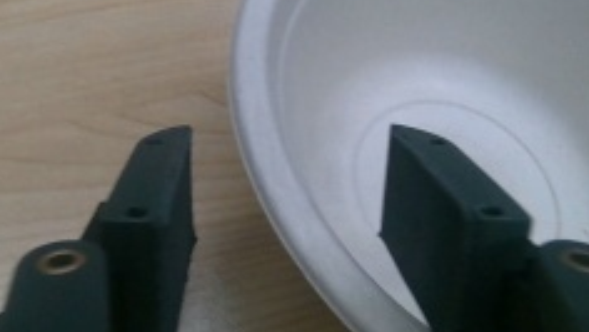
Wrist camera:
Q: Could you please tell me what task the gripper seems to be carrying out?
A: Grasping the bowl by its rim
Q: Straight-line distance, the white disposable bowl at (552, 103) to the spot at (545, 175)?
A: That's roughly 2.1 cm.
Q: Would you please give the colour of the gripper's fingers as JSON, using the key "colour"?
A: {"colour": "black"}
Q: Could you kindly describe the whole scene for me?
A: A plain, pale, round bowl rests on a light surface with a wood-grain pattern, and it runs out of view at the right. Two dark gripper fingers reach in from the bottom of the photo, one on either side of the bowl's rim. The picture is slightly blurry.
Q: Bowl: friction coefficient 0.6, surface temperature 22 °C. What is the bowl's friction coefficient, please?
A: 0.6
Q: The white disposable bowl at (552, 103) is how far from the camera?
A: I'd estimate 16.3 cm.
